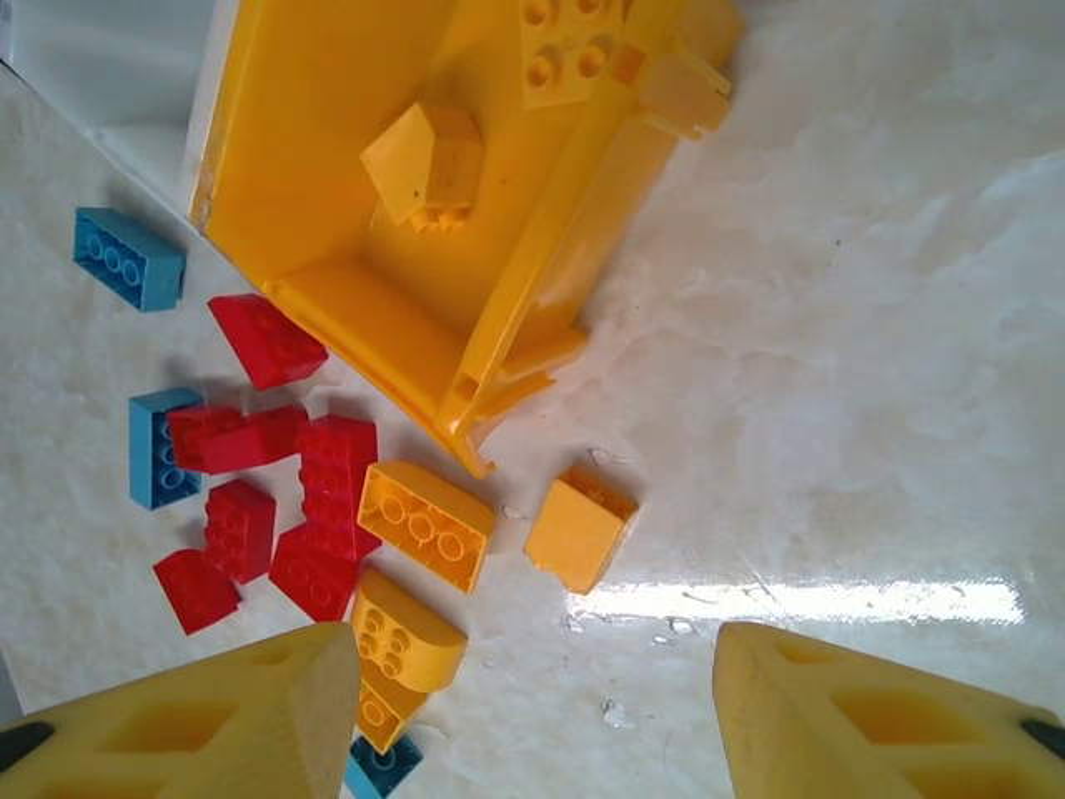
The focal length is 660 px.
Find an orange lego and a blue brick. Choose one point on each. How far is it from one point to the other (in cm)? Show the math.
Orange lego: at (578, 528), depth ≈ 24.7 cm
Blue brick: at (138, 265), depth ≈ 33.6 cm
Gap across the image ≈ 25.1 cm
Depth gap = 33.6 - 24.7 = 8.9 cm
Total distance = sqrt(gap across the image^2 + depth gap^2) = sqrt(25.1^2 + 8.9^2) = 26.6 cm
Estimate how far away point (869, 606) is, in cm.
21.7
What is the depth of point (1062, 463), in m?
0.182
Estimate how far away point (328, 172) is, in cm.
23.7
